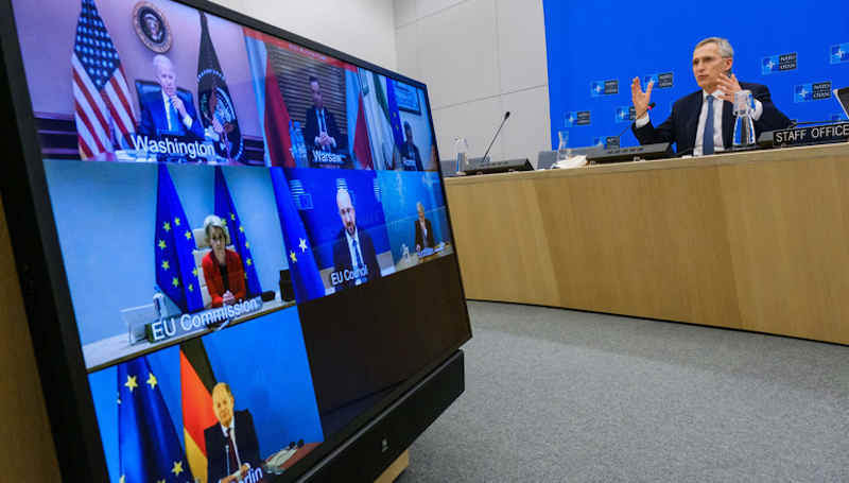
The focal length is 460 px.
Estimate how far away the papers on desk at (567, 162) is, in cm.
261.3
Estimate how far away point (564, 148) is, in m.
2.979
